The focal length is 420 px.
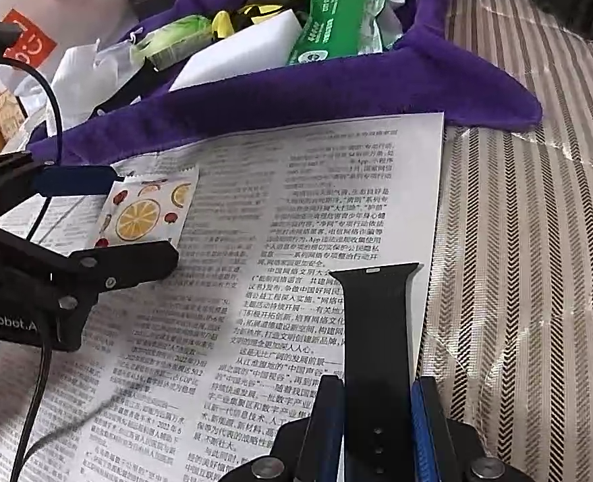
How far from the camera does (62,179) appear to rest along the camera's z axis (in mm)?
219

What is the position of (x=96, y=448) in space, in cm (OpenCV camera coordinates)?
(-8.9, 8.3, 14.6)

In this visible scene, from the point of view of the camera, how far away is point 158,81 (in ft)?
1.083

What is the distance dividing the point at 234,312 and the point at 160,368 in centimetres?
4.0

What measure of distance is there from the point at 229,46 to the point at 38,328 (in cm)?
19.1

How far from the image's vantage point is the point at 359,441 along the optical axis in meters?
0.112

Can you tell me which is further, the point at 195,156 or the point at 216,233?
the point at 195,156

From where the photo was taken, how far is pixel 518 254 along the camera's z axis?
5.26 inches

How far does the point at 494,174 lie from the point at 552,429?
0.348 ft

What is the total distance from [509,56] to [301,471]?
247mm

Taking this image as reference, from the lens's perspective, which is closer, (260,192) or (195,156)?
(260,192)

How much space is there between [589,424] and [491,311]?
50 millimetres

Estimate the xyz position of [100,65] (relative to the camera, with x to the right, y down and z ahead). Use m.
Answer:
(-0.174, -0.151, 0.308)

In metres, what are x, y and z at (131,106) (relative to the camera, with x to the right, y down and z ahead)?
(-0.108, -0.086, 0.243)

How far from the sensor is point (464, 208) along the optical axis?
153 millimetres

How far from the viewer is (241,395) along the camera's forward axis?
137 millimetres

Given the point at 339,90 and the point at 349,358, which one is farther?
the point at 339,90

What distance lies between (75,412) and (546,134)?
0.253 m

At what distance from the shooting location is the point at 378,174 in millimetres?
174

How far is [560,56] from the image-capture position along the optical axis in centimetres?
20.1

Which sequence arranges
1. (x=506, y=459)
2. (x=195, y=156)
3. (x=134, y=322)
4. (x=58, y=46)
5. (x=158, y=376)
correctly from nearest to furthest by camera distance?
1. (x=506, y=459)
2. (x=158, y=376)
3. (x=134, y=322)
4. (x=195, y=156)
5. (x=58, y=46)

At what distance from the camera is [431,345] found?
0.125 m

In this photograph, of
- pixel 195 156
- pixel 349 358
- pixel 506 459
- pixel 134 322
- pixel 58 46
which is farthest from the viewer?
pixel 58 46
